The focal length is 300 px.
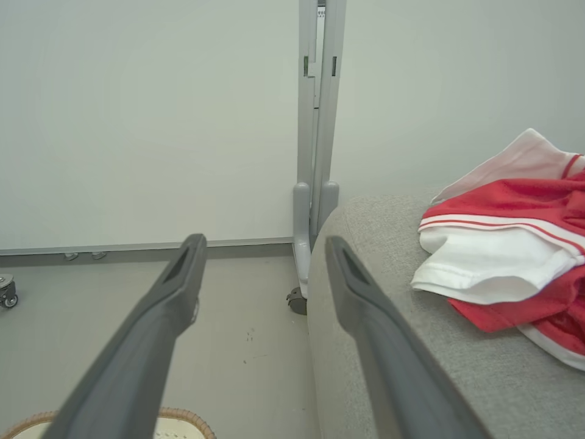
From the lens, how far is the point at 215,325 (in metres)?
0.649

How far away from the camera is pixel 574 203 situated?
0.245 metres

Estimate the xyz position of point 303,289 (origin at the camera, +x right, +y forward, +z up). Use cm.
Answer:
(2.3, 67.2, -15.5)

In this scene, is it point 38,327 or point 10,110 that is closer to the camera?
point 10,110

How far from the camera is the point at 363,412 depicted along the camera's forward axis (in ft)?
0.820

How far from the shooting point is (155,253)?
849 millimetres

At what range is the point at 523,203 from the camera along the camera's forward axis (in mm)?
285

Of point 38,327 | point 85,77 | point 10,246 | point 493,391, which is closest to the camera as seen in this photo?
point 493,391

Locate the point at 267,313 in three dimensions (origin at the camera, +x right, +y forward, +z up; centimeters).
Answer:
(-5.9, 68.3, -21.6)

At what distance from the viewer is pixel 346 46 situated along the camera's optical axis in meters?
0.579

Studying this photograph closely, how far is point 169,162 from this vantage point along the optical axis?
0.658 m

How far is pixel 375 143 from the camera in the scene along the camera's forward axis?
689 mm

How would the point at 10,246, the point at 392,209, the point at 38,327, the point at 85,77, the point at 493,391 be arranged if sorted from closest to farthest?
the point at 493,391, the point at 392,209, the point at 85,77, the point at 38,327, the point at 10,246

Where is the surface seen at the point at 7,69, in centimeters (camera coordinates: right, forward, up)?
(-56.7, 51.1, 30.2)

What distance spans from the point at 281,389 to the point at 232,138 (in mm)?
510

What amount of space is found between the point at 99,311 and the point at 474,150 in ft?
3.127

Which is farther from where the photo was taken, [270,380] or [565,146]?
[565,146]

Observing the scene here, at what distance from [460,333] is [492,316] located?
0.096 ft

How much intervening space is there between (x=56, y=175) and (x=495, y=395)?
0.844 m

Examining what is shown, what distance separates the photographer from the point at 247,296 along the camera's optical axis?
72.3cm

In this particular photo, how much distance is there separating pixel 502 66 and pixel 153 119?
71.3 cm

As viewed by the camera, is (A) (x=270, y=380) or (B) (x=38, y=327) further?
(B) (x=38, y=327)

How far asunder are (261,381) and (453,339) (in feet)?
1.352
